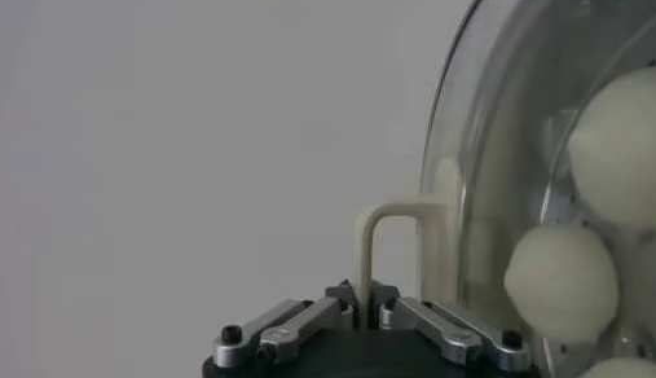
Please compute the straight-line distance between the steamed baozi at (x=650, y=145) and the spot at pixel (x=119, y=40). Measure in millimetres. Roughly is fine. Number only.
502
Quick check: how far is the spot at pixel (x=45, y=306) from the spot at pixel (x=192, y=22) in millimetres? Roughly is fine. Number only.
365
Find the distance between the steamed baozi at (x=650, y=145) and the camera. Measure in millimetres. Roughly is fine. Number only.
171
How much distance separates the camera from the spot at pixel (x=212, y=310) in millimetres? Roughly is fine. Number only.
503
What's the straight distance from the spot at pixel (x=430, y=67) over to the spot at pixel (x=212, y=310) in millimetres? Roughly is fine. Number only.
376
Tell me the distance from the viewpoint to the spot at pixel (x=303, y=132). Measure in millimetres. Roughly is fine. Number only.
501
